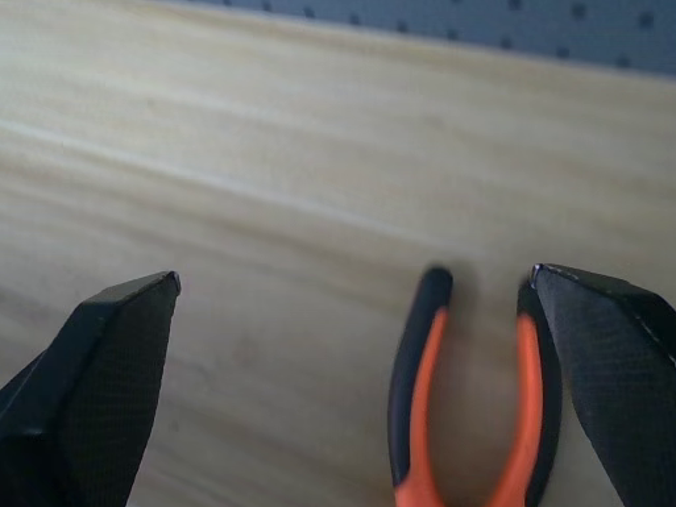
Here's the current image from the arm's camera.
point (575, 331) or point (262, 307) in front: point (575, 331)
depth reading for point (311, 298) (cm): 20.1
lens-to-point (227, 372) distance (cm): 19.7
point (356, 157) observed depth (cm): 22.1
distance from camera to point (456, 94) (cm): 22.5
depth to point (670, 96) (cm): 21.3
